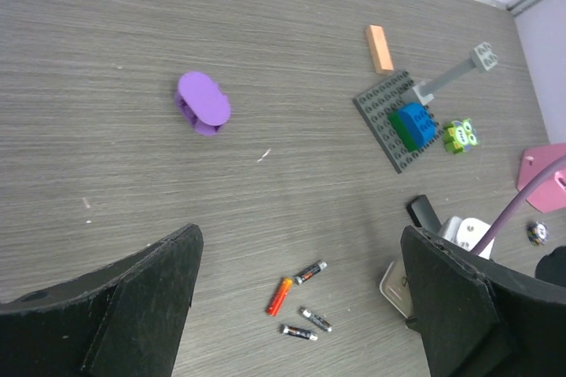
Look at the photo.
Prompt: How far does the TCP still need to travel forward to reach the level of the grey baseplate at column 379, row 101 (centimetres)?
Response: The grey baseplate at column 379, row 101 is 34 cm ahead.

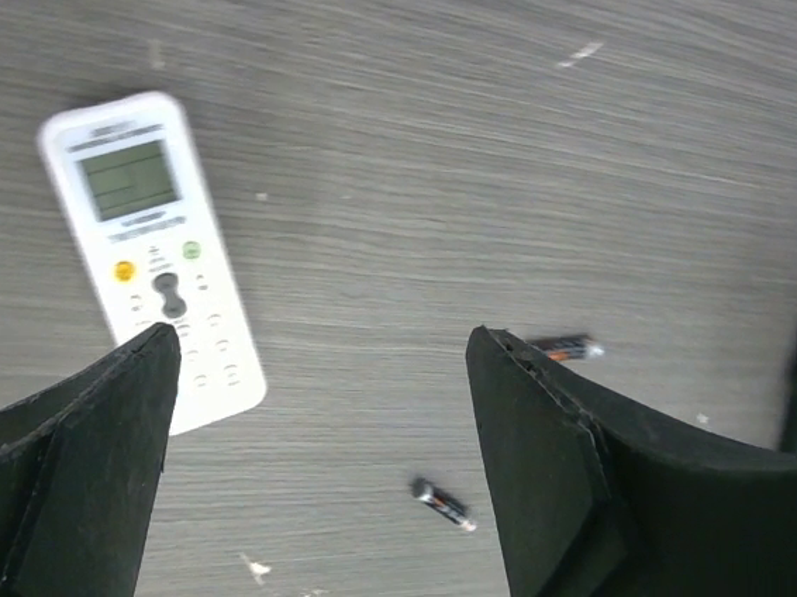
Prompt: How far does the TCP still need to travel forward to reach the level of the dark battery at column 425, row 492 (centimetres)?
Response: The dark battery at column 425, row 492 is 3 cm ahead.

